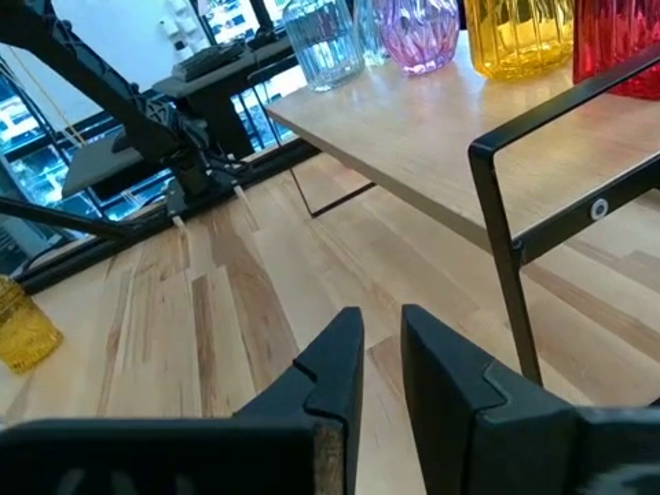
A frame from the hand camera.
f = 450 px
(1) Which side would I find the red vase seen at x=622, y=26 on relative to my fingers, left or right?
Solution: Right.
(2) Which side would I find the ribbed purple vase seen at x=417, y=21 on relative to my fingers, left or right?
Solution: Right.
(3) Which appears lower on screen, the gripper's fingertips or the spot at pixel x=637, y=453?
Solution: The spot at pixel x=637, y=453.
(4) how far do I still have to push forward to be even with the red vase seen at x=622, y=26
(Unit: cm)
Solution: 11.3 centimeters.
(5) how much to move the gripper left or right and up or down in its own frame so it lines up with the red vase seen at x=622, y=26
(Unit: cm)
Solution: 11.0 centimeters right and 7.8 centimeters up.
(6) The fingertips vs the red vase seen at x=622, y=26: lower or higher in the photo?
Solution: Lower.
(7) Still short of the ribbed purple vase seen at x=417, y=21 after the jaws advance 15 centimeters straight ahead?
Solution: Yes.
